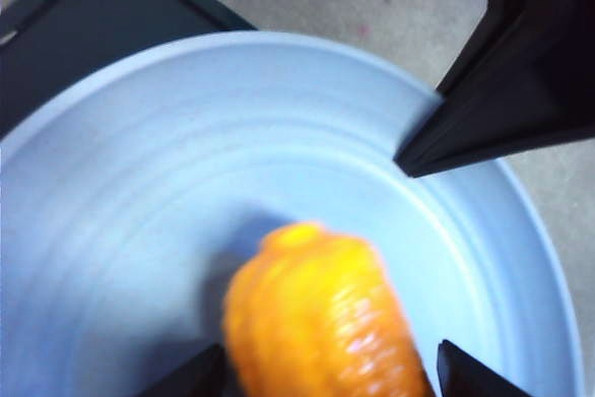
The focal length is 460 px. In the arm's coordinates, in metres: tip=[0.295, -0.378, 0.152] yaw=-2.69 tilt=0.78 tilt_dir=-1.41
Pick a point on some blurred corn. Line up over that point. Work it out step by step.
Blurred corn: at (326, 356)
Where the gripper would land: (336, 355)
Gap right in the image: about -0.008 m
Gap up in the image: about -0.004 m
Image right, in the arm's axes = (cos(yaw), sin(yaw)) = (cos(-2.69), sin(-2.69)) = (-0.900, -0.436)
Image up, in the arm's axes = (-sin(yaw), cos(yaw)) = (0.436, -0.900)
Move = gap right * image right + gap up * image up = -0.008 * (-0.900, -0.436) + (-0.004) * (0.436, -0.900) = (0.005, 0.007) m
Target = tip + move = (0.295, -0.378) + (0.005, 0.007) = (0.300, -0.371) m
Length of the move = sqrt(0.005^2 + 0.007^2) = 0.009 m
Lined up before moving (within 0.02 m)? 0.009 < 0.02, so yes
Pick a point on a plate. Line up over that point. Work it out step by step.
Plate: at (122, 184)
Where the gripper would land: (336, 355)
Gap right in the image: about -0.060 m
Gap up in the image: about 0.044 m
Image right, in the arm's axes = (cos(yaw), sin(yaw)) = (cos(-2.69), sin(-2.69)) = (-0.900, -0.436)
Image up, in the arm's axes = (-sin(yaw), cos(yaw)) = (0.436, -0.900)
Move = gap right * image right + gap up * image up = -0.060 * (-0.900, -0.436) + 0.044 * (0.436, -0.900) = (0.073, -0.013) m
Target = tip + move = (0.295, -0.378) + (0.073, -0.013) = (0.368, -0.391) m
Length of the move = sqrt(0.073^2 + (-0.013)^2) = 0.074 m
Lined up before moving (within 0.02 m)? 0.074 >= 0.02, so no
